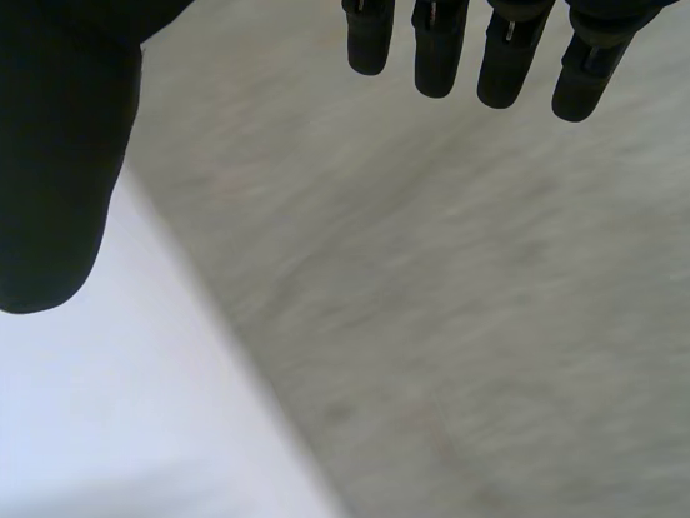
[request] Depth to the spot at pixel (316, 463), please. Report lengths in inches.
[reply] 24.6in
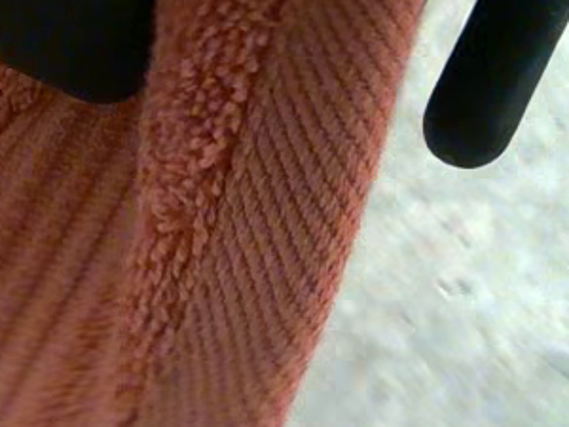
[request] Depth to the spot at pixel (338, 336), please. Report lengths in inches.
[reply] 29.3in
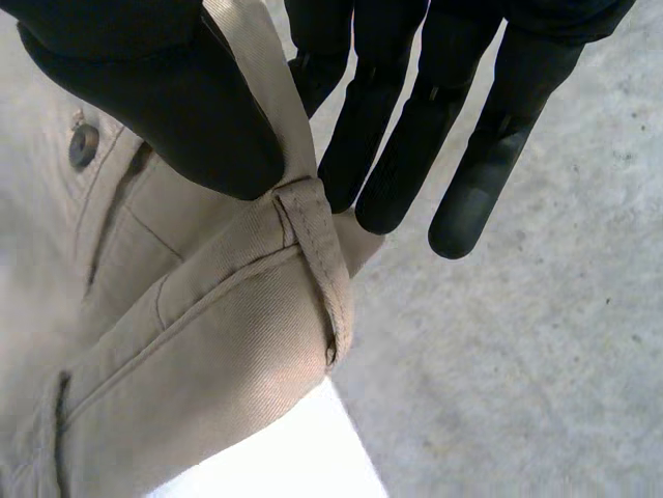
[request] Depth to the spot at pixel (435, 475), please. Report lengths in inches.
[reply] 25.3in
